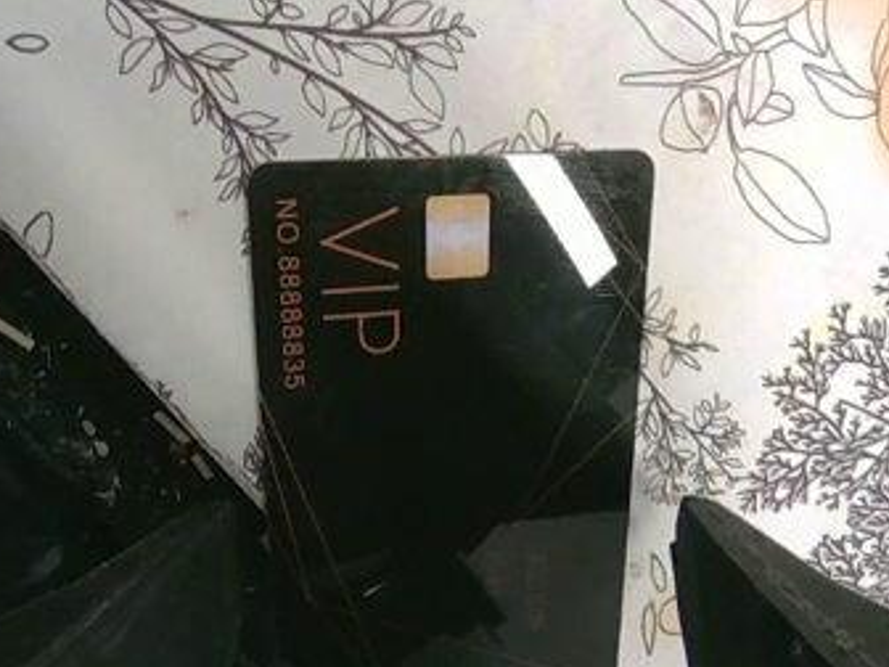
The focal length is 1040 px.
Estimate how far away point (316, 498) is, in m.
0.14
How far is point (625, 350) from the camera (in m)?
0.15
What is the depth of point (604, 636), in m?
0.17
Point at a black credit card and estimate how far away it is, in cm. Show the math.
Location: (445, 300)
Edge pixels: (266, 441), (633, 425)
Apparent span = sqrt((633 - 266)^2 + (441 - 425)^2) = 367 px
True span: about 5.3 cm
Distance = focal length * true span / apparent span = 1040 * 5.3 / 367 = 15.0 cm
